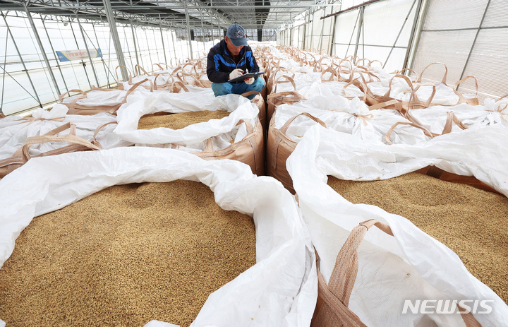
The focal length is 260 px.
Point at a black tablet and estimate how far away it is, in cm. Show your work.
Location: (245, 76)
Endpoints: (228, 81), (264, 72)
Span in the image = √((264 - 228)² + (81 - 72)²) = 37 px
True span ≈ 29.0 cm
Distance = focal length · true span / span in the image = 260 · 29.0 / 37 = 203.8 cm
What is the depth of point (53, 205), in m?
1.14
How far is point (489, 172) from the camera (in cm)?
121.3
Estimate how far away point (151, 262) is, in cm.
94.2
